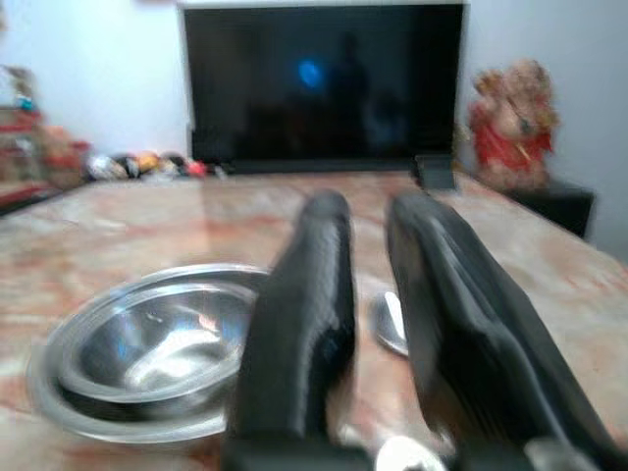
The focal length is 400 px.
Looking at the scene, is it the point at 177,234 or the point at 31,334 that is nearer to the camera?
the point at 31,334

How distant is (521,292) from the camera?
6.7 cm

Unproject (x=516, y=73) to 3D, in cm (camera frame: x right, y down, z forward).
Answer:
(59.6, -45.7, 114.1)

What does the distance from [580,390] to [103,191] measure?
2.903 ft

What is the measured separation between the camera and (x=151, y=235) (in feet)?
1.816

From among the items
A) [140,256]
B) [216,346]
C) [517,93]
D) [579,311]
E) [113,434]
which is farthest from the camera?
[517,93]

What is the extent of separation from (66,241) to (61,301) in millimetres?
197

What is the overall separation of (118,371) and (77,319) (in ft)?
0.135

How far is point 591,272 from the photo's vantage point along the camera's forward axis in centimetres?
42.2

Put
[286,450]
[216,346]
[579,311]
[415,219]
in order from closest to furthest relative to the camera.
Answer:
[286,450] < [415,219] < [216,346] < [579,311]

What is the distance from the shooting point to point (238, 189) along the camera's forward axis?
2.556ft

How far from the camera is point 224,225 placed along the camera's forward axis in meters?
0.593

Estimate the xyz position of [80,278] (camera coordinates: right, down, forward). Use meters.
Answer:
(-0.253, 0.053, 0.429)

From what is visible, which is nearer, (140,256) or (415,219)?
(415,219)

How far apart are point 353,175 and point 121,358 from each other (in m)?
0.688

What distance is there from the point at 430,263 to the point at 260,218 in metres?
0.564

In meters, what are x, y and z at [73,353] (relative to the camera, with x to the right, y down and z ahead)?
(-0.133, 0.069, 0.218)

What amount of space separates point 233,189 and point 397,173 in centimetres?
36.4

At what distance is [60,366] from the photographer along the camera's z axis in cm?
20.5

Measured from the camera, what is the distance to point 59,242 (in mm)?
537

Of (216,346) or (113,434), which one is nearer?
(113,434)

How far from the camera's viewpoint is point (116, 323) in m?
0.247

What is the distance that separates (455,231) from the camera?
0.237ft
